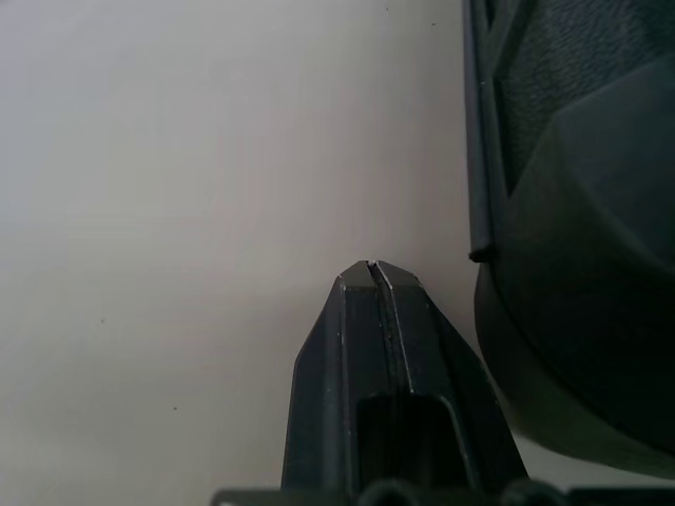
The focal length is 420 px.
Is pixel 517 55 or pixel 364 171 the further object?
pixel 364 171

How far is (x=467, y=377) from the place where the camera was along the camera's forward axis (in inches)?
2.50

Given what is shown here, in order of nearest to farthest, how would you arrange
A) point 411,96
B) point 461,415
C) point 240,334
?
1. point 461,415
2. point 240,334
3. point 411,96

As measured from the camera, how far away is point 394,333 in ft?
0.218

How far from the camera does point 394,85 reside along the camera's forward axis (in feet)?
0.402

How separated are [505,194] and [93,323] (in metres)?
0.101

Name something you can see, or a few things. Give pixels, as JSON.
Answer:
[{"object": "black tool case", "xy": [591, 263]}]

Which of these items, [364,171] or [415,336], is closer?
[415,336]

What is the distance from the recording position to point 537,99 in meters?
0.069

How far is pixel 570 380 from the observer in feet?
0.207

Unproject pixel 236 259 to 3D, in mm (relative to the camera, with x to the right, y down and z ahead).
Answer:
(-25, 2, 106)

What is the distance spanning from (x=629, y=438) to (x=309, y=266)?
0.071m

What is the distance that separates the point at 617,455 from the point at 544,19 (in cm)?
7.6

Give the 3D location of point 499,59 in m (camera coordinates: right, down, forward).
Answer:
(0.033, -0.039, 0.082)

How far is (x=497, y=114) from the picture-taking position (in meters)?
0.078

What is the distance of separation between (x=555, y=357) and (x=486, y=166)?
1.46 inches

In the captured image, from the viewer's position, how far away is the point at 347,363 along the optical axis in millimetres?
61

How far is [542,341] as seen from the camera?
6.5 cm
